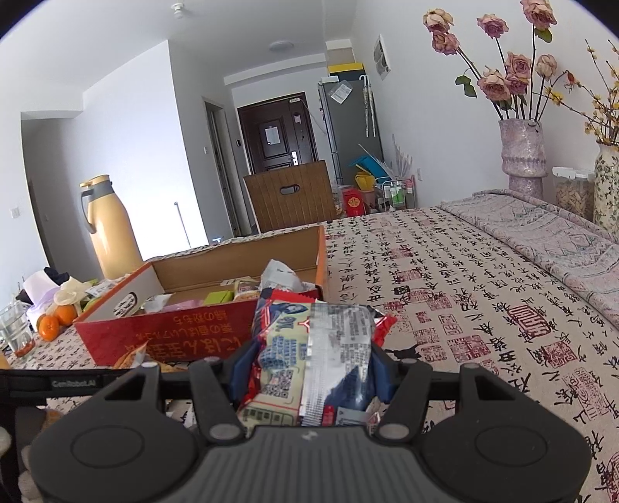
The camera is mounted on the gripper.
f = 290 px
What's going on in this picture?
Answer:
A black gripper holds a plastic-wrapped package over a table covered with a calligraphy-print cloth, with an open box, a jug and vases of flowers around it.
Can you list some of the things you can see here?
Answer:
Packaged item, open box, jug, flowers, vases, chair, fridge, door, oranges
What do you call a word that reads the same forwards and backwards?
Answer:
It's called a palindrome.
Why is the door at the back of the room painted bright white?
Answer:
It isn't; it's dark brown.
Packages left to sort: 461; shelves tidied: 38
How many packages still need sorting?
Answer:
There are 461 packages left to sort.
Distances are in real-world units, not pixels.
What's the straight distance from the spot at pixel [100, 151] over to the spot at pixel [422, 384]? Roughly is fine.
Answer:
12 feet.
